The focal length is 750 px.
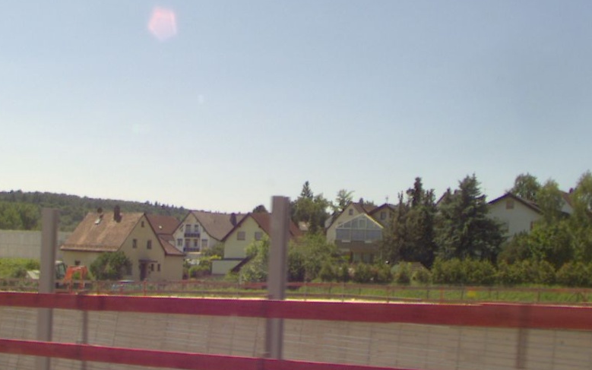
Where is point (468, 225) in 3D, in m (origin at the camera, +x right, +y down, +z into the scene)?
(15.95, 3.72, 72.35)

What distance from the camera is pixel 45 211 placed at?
14040 mm

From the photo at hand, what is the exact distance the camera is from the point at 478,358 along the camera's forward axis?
31212mm

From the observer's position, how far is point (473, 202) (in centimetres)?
7323

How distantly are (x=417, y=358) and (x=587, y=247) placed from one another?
133 ft

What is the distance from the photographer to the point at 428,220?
257 feet

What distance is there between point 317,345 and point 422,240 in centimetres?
4539

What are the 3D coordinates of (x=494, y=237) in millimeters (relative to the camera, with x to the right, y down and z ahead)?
(18557, 4913, 73245)

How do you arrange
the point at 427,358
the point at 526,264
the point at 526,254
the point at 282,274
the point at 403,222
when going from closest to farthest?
the point at 282,274
the point at 427,358
the point at 526,264
the point at 526,254
the point at 403,222

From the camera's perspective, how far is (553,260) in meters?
63.5

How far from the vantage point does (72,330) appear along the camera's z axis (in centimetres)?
4060

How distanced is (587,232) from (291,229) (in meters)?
61.7

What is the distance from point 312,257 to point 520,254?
56.3 feet

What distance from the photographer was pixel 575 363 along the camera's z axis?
29.7 m

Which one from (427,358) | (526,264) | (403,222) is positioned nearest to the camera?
(427,358)

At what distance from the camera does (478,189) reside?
7451cm

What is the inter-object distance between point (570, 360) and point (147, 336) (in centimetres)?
2033

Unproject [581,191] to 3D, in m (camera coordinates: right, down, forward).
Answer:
(25.06, 0.76, 69.79)

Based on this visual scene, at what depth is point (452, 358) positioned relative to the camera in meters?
31.6

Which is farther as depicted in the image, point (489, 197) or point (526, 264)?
point (489, 197)

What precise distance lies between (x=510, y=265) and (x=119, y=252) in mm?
37893

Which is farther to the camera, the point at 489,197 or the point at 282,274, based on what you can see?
the point at 489,197
